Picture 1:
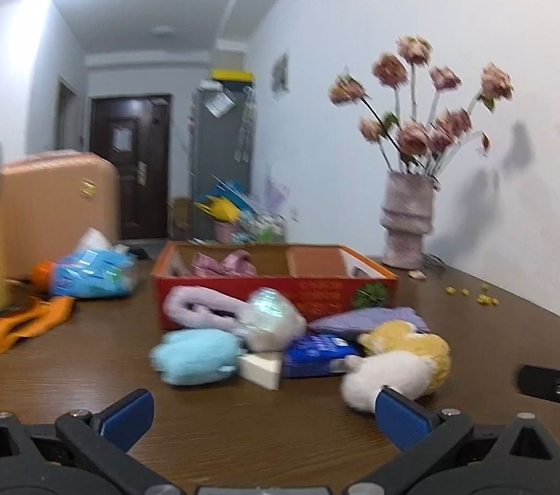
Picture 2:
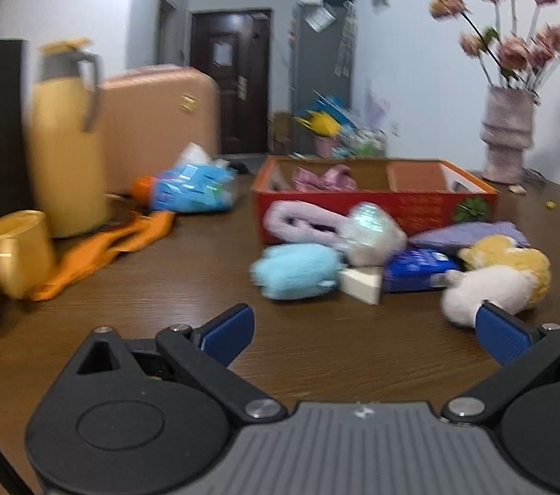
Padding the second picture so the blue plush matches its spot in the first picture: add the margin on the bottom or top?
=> top
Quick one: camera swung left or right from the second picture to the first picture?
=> right
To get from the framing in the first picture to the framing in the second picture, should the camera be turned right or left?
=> left
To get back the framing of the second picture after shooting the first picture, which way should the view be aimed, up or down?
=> down
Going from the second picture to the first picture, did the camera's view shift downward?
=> no
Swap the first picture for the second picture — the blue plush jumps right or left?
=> right
